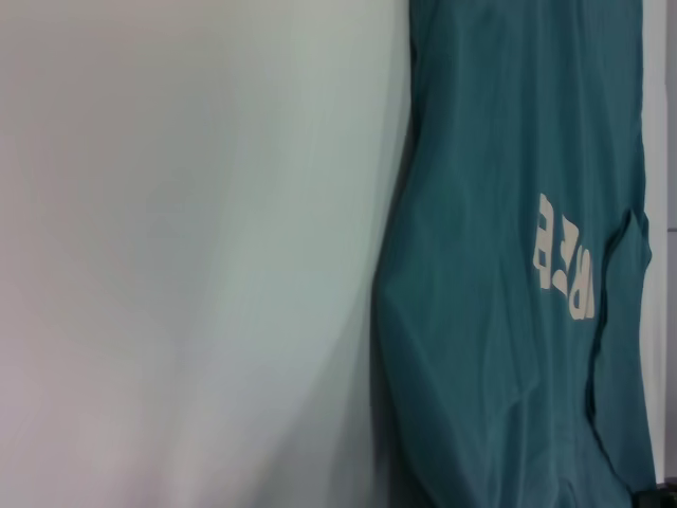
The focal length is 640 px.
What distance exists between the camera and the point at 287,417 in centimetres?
17.7

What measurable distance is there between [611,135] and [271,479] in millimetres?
425

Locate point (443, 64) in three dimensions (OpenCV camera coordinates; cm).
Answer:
(4.2, -7.3, 24.4)

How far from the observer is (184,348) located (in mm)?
146

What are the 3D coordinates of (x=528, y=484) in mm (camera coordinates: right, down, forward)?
(98, 112, 324)

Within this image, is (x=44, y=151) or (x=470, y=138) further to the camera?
(x=470, y=138)

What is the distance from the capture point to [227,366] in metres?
0.158

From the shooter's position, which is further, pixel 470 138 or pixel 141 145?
pixel 470 138

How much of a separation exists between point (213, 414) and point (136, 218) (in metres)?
0.050

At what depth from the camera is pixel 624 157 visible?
574mm

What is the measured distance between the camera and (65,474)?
121 mm

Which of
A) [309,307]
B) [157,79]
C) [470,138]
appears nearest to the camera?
[157,79]

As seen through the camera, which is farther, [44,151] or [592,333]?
[592,333]

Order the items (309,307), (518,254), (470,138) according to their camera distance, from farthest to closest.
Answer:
(518,254) > (470,138) > (309,307)

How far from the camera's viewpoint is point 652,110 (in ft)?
2.595

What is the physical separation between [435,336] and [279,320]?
77 mm

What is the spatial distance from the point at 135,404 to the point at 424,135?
0.147 metres

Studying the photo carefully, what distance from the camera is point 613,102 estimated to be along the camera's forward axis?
0.550m

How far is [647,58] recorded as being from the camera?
2.499 feet

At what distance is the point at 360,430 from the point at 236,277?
77 mm

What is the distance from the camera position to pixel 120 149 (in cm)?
13.3

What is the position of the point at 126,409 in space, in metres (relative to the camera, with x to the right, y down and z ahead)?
(-0.042, 0.031, 0.133)

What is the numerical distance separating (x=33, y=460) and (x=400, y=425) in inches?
5.33
